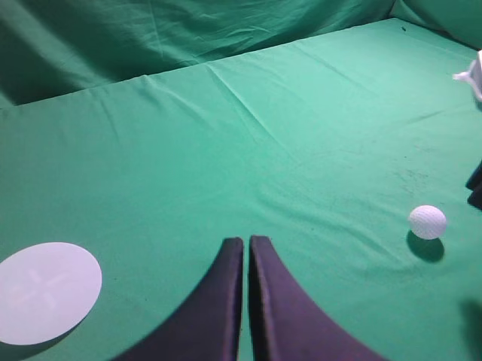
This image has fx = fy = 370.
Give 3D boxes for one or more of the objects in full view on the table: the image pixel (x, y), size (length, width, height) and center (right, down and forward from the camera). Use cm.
1. white golf ball: [427, 222], [3.5, 2.9, 4.1], [21.4, 5.4, 43.5] cm

